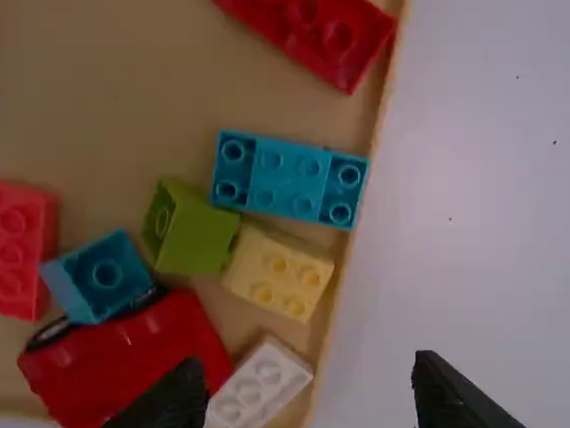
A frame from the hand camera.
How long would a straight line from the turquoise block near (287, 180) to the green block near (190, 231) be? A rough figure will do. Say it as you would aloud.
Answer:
Two inches.
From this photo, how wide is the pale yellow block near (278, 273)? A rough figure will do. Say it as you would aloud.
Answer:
Two inches.
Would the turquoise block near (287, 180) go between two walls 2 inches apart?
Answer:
Yep.
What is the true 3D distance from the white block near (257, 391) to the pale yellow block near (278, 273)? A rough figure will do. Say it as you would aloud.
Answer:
Three inches.
